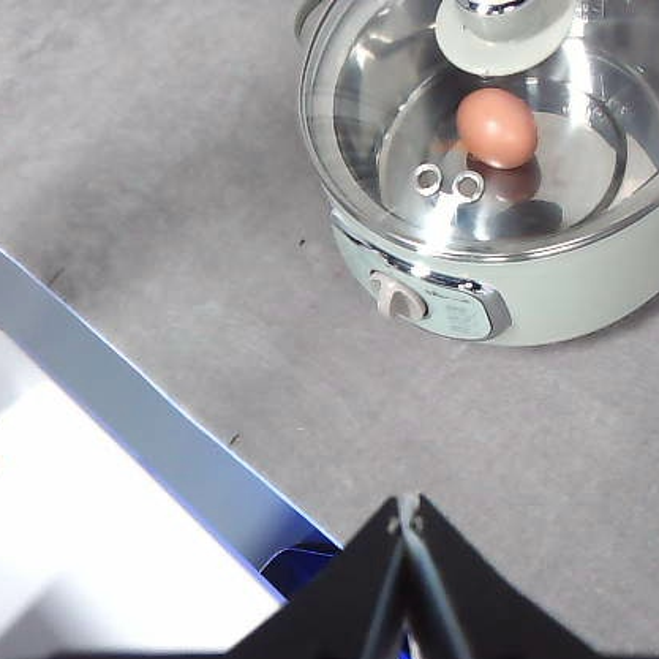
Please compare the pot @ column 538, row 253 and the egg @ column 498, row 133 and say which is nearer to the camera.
The pot.

